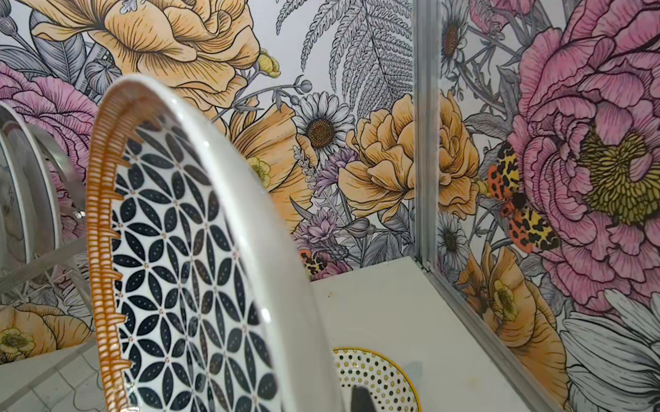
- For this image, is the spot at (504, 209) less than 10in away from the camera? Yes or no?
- No.
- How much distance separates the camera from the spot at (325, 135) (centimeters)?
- 66cm from the camera.
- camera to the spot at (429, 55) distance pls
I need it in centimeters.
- The camera is 62cm from the spot at (429, 55).
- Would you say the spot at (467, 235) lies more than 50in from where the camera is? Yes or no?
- No.
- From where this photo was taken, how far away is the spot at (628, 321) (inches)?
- Somewhere near 15in.
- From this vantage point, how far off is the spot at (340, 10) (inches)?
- About 23in from the camera.
